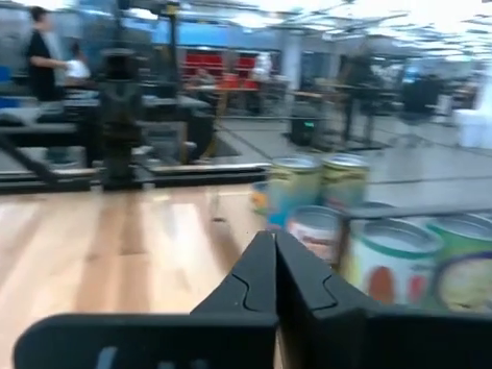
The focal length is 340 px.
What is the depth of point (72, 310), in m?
0.38
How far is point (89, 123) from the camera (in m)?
1.15
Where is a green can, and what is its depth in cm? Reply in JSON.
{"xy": [346, 166], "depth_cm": 43.4}
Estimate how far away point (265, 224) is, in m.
0.50
